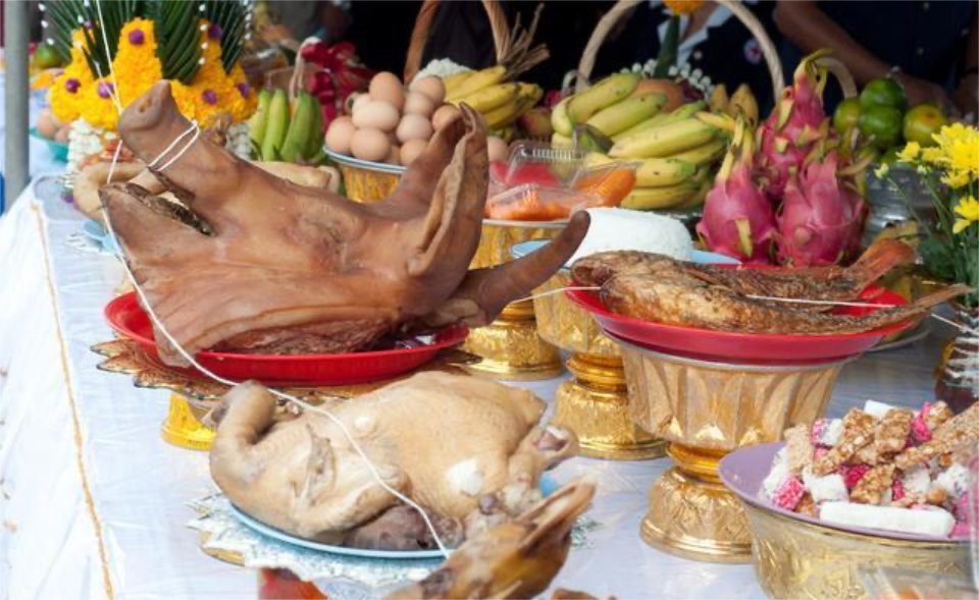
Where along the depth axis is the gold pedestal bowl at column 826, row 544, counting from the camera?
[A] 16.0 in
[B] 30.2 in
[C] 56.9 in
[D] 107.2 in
C
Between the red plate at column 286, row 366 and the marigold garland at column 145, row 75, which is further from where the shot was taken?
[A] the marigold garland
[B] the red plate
A
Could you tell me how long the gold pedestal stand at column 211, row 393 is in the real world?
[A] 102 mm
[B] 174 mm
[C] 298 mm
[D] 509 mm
C
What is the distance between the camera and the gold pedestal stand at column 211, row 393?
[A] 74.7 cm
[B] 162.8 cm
B
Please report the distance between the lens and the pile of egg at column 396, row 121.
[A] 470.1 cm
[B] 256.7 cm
B
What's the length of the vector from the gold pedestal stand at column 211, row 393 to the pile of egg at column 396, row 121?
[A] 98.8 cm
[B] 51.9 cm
A
